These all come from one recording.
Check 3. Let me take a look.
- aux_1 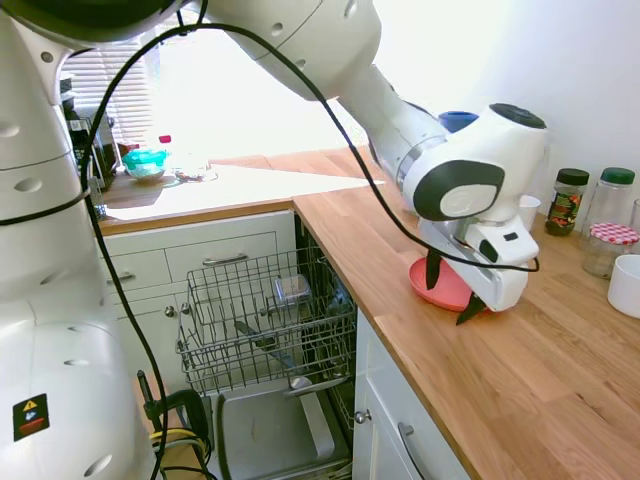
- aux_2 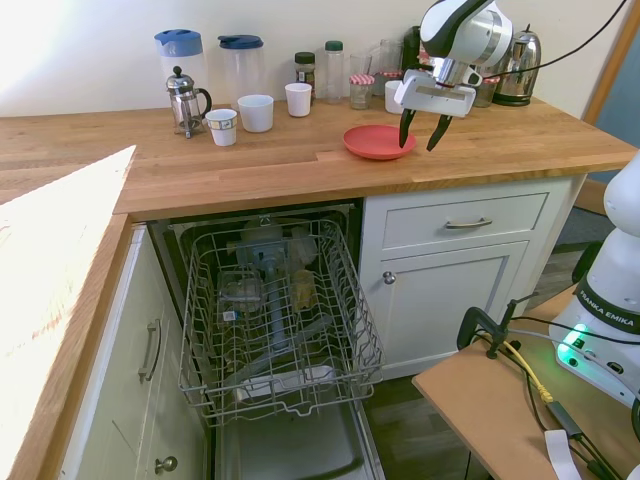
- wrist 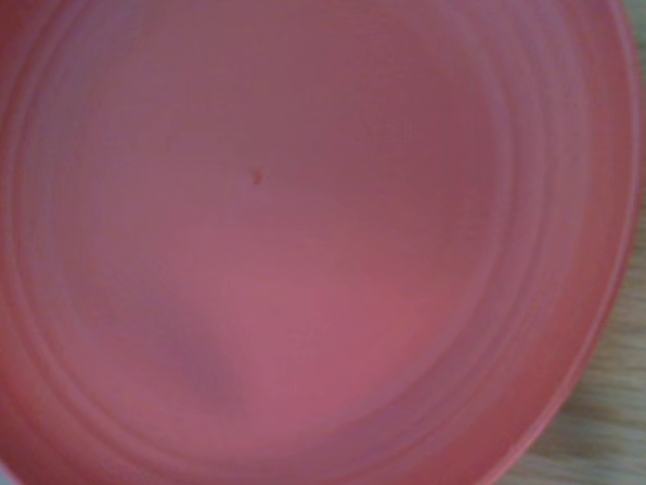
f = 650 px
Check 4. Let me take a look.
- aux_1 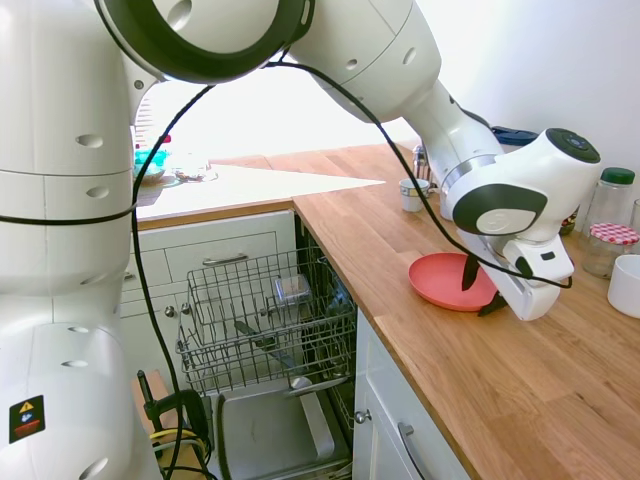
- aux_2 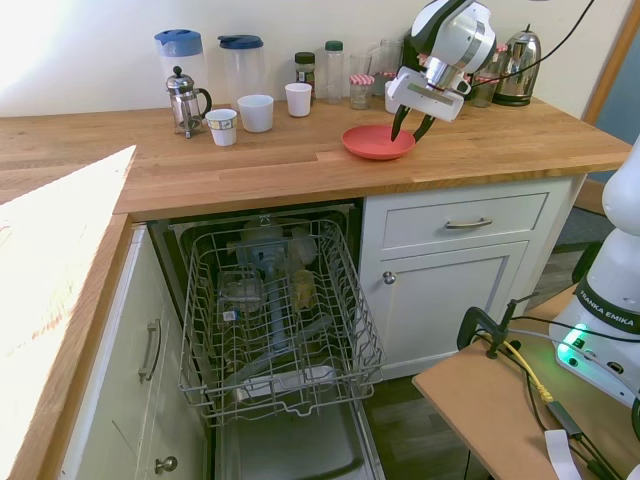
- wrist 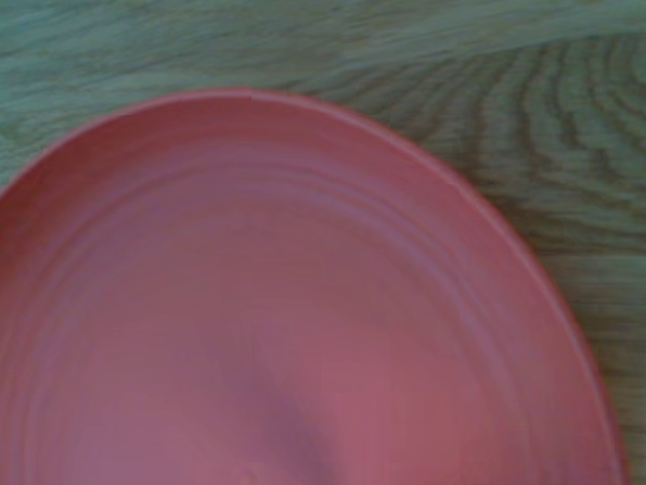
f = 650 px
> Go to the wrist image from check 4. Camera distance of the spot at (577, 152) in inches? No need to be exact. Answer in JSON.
{"value_in": 7}
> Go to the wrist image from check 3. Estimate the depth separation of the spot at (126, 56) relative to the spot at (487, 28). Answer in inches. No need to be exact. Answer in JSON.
{"value_in": 1}
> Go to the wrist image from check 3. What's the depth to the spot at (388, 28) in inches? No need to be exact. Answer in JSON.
{"value_in": 7}
